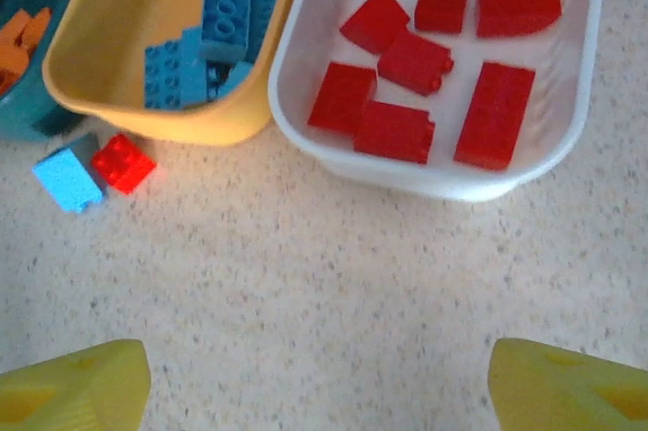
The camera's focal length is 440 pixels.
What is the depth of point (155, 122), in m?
0.263
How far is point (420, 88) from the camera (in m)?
0.288
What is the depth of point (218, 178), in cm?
31.3
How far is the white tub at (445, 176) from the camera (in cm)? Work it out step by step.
Physical size ≈ 16.2 cm
Edge pixels: (284, 31), (591, 68)
Apparent size = √((591 − 284)² + (68 − 31)²) = 309 px
Depth = focal length × physical size / apparent size = 440 × 16.2 / 309 = 23.1 cm
